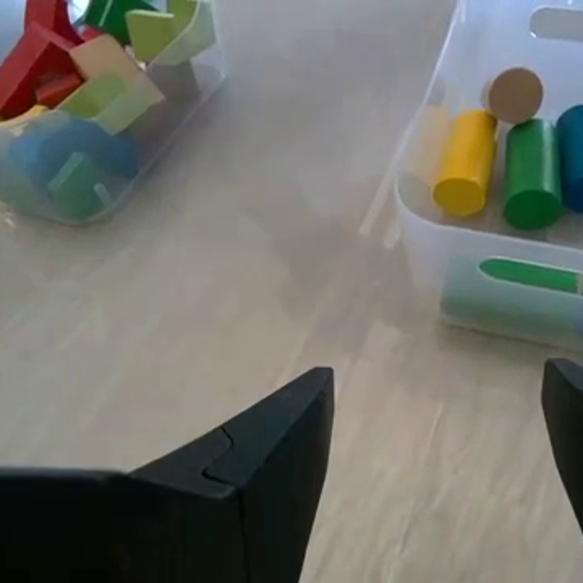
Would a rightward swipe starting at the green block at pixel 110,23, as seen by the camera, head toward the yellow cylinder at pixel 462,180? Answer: yes
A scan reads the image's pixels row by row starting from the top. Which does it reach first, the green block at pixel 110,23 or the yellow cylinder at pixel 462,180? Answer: the green block
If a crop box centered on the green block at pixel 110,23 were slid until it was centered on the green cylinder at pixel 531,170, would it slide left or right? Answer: right
